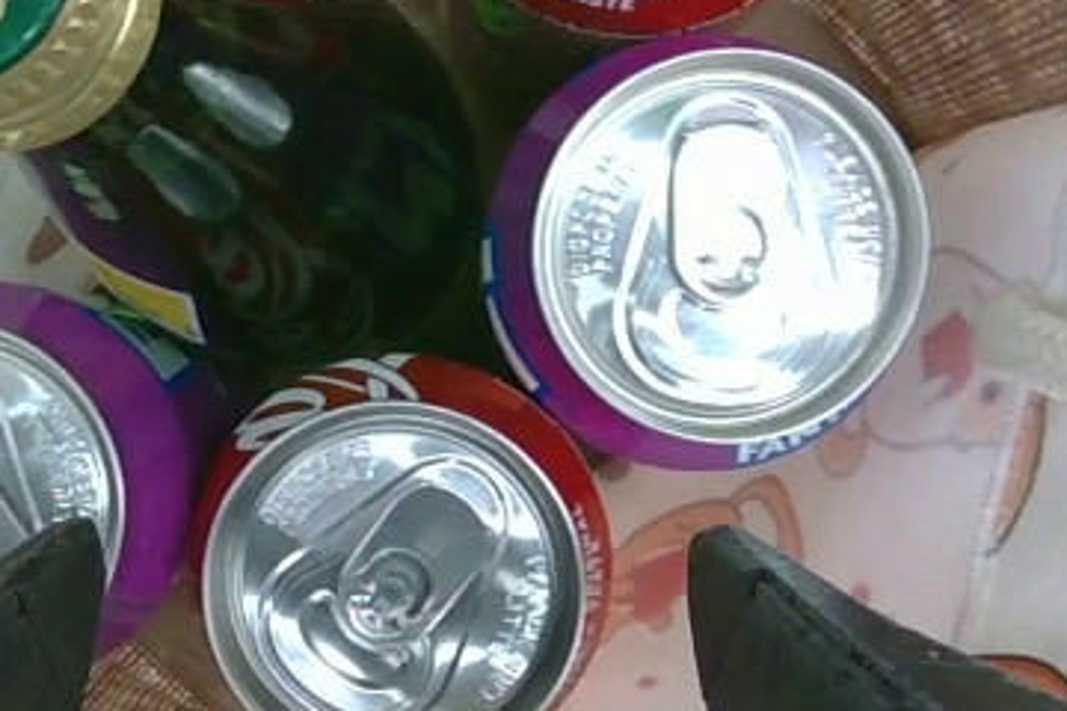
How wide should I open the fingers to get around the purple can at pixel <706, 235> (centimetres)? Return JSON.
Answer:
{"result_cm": 6}
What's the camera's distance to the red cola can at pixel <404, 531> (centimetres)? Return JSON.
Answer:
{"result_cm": 16}
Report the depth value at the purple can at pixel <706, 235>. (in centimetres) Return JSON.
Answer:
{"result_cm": 16}
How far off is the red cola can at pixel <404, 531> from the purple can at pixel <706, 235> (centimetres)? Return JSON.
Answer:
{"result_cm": 6}
